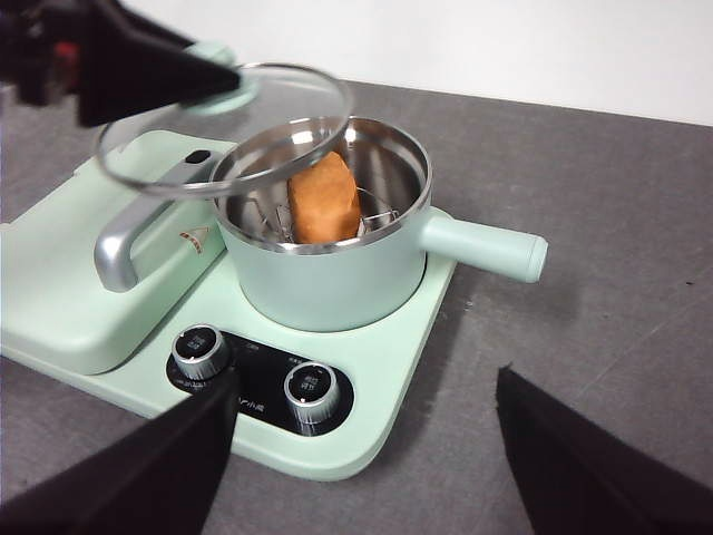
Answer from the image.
The side of the gripper that the potato @ x=324, y=198 is on is the left.
The axial distance from the jaws to the potato @ x=324, y=198 is 23.2 centimeters.
